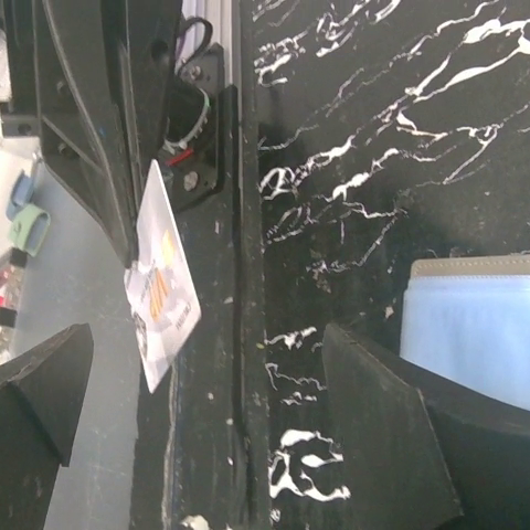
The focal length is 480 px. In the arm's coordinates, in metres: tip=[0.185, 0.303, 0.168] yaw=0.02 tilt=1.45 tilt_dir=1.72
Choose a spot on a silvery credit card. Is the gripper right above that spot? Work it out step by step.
Silvery credit card: at (158, 278)
Spot straight below the gripper: (206, 331)
Offset right in the image ~ -0.014 m
Offset up in the image ~ 0.021 m
Image right, in the arm's axes = (cos(yaw), sin(yaw)) = (cos(0.02), sin(0.02)) = (1.000, 0.020)
Image up, in the arm's axes = (-sin(yaw), cos(yaw)) = (-0.020, 1.000)
Move = offset right * image right + offset up * image up = -0.014 * (1.000, 0.020) + 0.021 * (-0.020, 1.000) = (-0.014, 0.021) m
Goal = tip + move = (0.185, 0.303) + (-0.014, 0.021) = (0.171, 0.324) m
Distance to move = sqrt((-0.014)**2 + 0.021**2) = 0.025 m
Lined up (within 0.02 m)? 0.025 >= 0.02, so no
